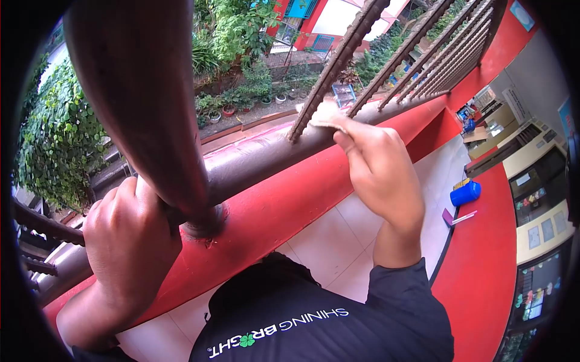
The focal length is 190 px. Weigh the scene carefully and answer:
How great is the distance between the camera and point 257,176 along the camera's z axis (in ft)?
0.598

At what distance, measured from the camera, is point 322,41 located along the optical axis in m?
6.852

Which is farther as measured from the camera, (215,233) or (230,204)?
(230,204)

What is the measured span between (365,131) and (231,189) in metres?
0.137

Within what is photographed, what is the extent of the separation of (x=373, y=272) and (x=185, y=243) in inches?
12.56

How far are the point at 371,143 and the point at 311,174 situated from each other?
149mm

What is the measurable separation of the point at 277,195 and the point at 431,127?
4.790 ft

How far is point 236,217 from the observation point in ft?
0.767

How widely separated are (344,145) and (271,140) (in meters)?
0.079

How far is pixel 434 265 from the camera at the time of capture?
1829 millimetres

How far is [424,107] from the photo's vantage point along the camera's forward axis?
0.682 metres

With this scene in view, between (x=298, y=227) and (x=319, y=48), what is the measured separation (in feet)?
29.268

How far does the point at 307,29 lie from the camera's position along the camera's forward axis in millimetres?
5878

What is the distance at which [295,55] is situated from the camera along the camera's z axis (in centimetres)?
591.7

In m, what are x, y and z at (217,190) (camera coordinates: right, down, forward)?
(-0.071, 0.009, 0.155)

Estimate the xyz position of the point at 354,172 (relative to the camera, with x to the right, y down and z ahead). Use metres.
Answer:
(0.057, -0.007, 0.179)

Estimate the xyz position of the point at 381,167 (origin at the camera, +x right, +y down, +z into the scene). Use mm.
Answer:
(77, -11, 157)

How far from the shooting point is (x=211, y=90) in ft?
15.130

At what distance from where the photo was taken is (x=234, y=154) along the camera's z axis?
167mm
